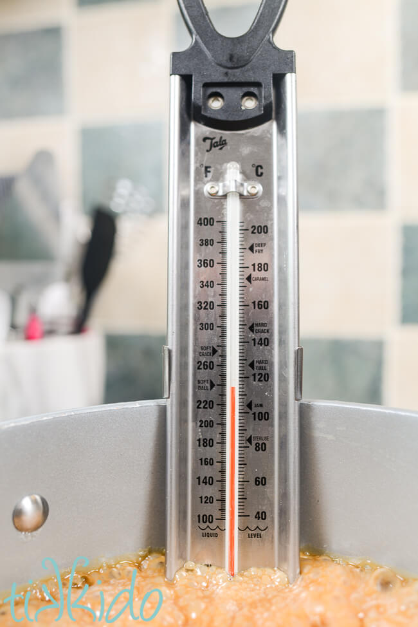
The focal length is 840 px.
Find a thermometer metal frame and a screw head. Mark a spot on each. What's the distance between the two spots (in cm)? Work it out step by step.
Thermometer metal frame: pixel (207, 347), depth: about 39.8 cm
Screw head: pixel (30, 513), depth: about 38.1 cm
Difference in the image plane: about 11.0 cm
Depth difference = 39.8 - 38.1 = 1.7 cm
Straight-line distance = sqrt(difference in the image plane^2 + depth difference^2) = sqrt(11.0^2 + 1.7^2) = 11.1 cm
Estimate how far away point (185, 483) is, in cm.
39.8
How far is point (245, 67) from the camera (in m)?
0.39
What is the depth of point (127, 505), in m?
0.40
